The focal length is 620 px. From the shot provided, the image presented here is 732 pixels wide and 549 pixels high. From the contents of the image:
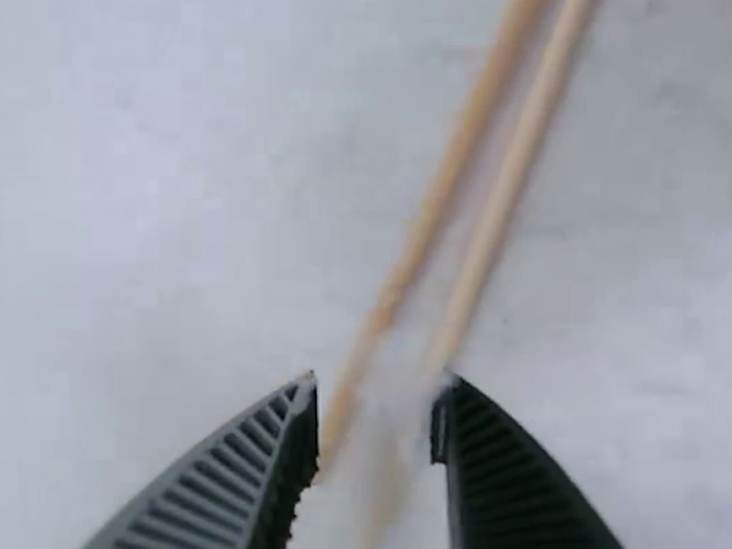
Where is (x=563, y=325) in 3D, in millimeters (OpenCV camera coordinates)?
(44, 11, 138)

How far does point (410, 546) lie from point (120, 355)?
0.304 feet

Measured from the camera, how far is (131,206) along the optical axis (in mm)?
154

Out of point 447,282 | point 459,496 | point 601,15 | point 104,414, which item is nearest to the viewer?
point 459,496

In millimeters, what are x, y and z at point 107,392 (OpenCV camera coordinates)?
(-72, 33, 170)

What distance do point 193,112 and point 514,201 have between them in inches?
2.99

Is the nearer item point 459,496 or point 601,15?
point 459,496

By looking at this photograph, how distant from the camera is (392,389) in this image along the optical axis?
5.93 inches

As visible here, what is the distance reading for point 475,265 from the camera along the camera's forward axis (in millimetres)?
139

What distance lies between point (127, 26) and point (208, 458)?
100mm

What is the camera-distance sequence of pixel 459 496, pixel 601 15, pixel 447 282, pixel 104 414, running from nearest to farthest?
pixel 459 496
pixel 601 15
pixel 447 282
pixel 104 414

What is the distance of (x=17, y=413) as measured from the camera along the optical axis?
0.180 metres

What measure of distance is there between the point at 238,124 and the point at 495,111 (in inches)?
2.27

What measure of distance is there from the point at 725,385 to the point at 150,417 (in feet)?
0.466

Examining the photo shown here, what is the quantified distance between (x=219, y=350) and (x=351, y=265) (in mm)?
43

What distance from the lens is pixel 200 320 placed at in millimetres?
158

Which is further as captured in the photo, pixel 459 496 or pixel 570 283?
pixel 570 283

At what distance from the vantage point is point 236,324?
0.156 metres

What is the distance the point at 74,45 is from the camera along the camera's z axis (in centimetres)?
14.5

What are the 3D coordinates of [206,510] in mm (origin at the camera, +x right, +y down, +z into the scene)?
(-24, 35, 91)

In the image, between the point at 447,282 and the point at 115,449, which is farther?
the point at 115,449

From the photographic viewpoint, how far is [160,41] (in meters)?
0.141

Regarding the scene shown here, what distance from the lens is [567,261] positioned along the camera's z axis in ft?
0.440
